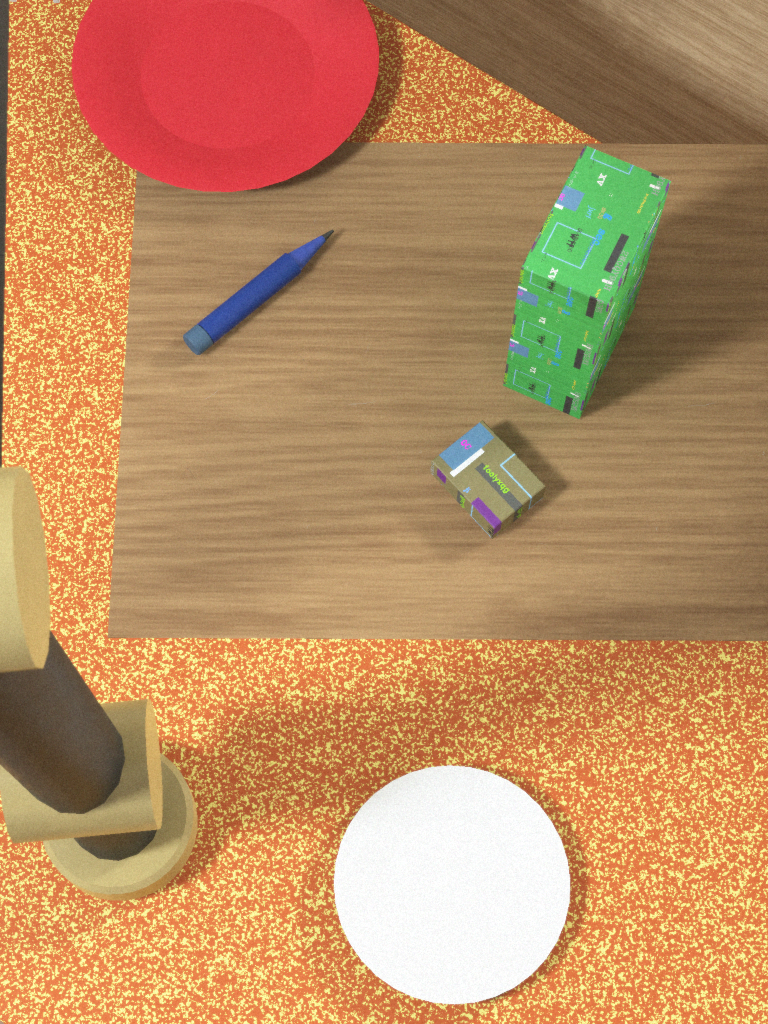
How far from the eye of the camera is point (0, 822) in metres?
1.147

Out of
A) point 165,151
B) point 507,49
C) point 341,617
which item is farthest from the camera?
point 507,49

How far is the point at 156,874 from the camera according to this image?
3.615ft

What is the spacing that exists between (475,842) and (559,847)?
54 mm

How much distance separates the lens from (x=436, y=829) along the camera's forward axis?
1.142 meters

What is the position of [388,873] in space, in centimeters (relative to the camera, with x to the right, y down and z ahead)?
(0.3, 23.2, 113.2)

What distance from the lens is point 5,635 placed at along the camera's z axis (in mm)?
610

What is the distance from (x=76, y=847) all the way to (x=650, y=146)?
663mm

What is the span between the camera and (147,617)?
1196 mm

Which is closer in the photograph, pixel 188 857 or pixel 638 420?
pixel 188 857

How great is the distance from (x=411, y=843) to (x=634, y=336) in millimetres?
400

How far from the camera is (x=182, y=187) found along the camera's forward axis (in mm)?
1287

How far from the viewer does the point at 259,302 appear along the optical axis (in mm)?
1267

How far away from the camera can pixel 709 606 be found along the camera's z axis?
3.936ft

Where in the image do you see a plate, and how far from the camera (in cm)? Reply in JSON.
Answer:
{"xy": [224, 85], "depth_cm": 134.2}

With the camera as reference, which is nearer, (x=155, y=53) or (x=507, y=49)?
(x=155, y=53)

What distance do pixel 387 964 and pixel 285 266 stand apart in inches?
19.48

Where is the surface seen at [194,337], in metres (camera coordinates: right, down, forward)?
(-0.134, -0.124, 1.250)
